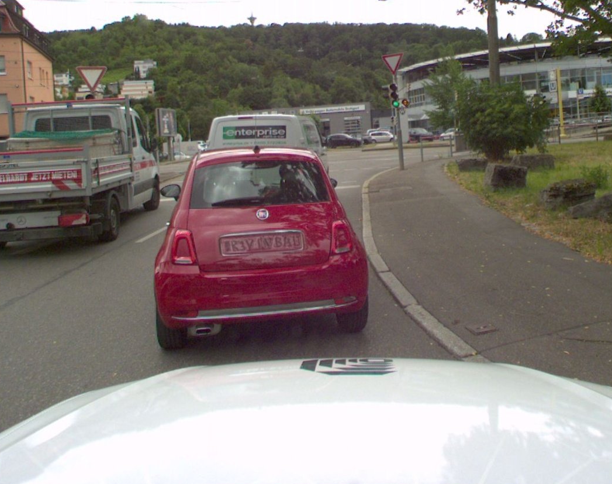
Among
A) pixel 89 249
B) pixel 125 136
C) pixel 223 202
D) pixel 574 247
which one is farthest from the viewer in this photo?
pixel 125 136

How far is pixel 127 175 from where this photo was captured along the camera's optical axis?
10.1 metres

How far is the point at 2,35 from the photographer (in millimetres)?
46298

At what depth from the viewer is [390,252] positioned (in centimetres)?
707

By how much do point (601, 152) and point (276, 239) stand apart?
17.3m

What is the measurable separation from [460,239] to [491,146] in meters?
11.6

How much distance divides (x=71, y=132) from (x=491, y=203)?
290 inches

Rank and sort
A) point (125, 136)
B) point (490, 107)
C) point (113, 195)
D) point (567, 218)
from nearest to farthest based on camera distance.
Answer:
point (567, 218) < point (113, 195) < point (125, 136) < point (490, 107)

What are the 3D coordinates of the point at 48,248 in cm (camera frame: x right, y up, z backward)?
(-388, -5, -900)

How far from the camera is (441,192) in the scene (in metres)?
12.0

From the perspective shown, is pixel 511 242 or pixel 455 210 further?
pixel 455 210

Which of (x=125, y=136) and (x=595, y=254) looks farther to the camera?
(x=125, y=136)

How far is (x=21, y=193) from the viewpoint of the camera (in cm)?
778

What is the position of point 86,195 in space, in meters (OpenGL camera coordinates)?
(-2.94, 0.65, -7.82)

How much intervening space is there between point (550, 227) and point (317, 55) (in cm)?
2978

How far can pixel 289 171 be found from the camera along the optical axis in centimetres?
525

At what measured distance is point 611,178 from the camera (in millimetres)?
11535

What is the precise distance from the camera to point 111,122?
410 inches

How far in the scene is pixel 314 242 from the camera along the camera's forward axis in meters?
4.27

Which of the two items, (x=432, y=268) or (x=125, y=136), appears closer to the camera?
(x=432, y=268)

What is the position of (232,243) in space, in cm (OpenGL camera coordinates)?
(-52, 0, -421)

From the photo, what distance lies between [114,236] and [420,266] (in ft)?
17.0

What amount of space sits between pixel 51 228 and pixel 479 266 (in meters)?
5.71
